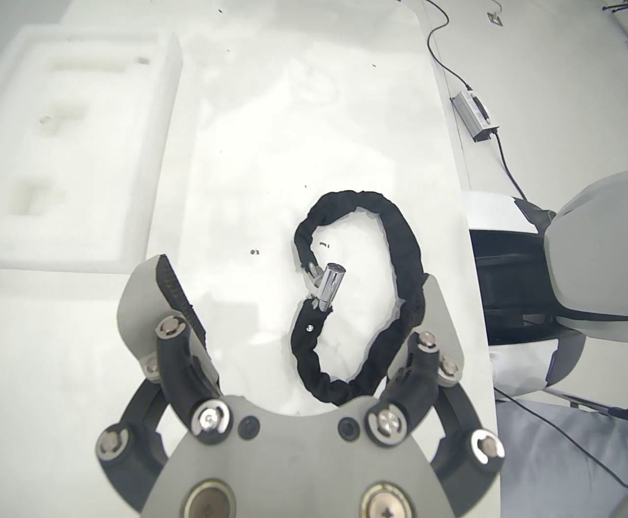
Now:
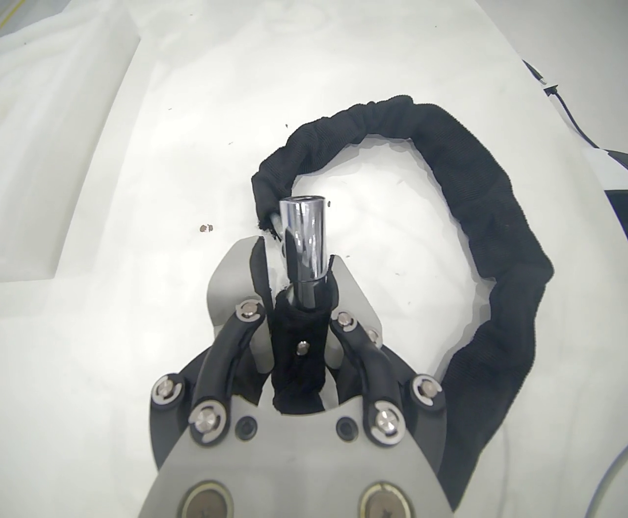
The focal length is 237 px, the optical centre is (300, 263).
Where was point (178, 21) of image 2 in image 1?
[217, 55]
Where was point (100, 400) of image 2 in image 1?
hidden
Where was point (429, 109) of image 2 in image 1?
[391, 205]
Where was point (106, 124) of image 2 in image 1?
[166, 150]
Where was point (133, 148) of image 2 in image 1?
[195, 180]
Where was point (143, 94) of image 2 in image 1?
[196, 130]
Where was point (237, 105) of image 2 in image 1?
[273, 162]
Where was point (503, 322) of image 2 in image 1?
[404, 320]
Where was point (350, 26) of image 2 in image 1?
[352, 107]
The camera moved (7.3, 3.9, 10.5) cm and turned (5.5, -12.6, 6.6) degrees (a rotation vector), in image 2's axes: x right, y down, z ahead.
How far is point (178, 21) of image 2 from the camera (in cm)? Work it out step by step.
Same point in image 1: (217, 55)
Lens distortion: too large to triangulate
Depth ≈ 25.5 cm
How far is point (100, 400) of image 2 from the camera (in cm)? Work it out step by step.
Same point in image 1: hidden, so can't triangulate
Depth ≈ 12.5 cm
